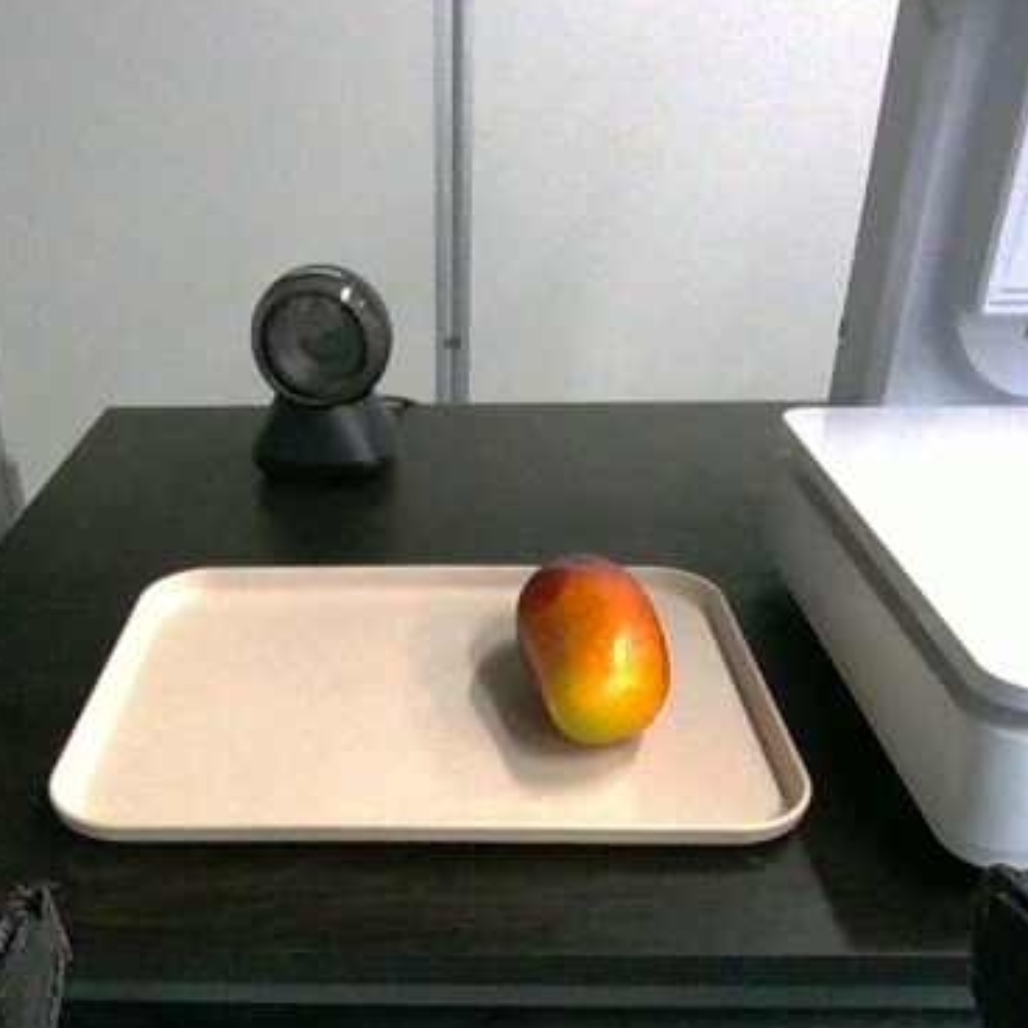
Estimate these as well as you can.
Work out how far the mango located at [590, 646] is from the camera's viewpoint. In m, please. Its depth is about 0.46 m.
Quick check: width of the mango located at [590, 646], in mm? About 60 mm, judging by the image.
